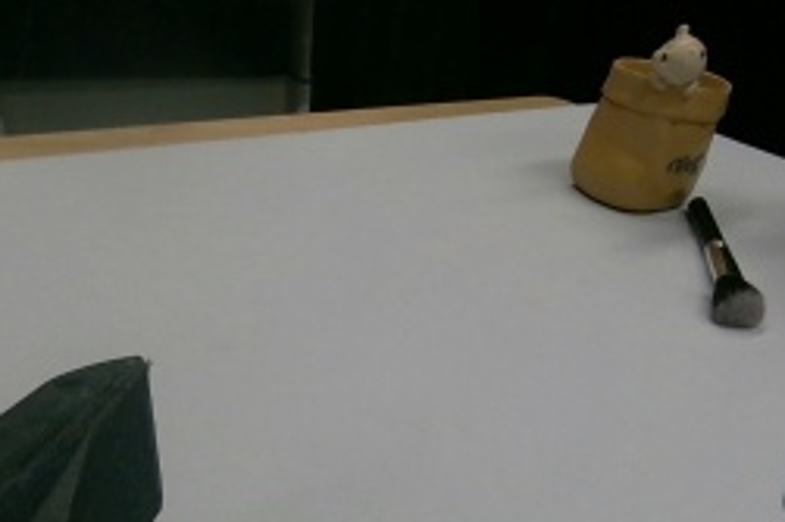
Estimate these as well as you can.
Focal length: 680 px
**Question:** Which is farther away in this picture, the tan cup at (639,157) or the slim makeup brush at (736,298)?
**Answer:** The tan cup.

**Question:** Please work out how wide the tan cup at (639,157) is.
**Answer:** About 7.3 cm.

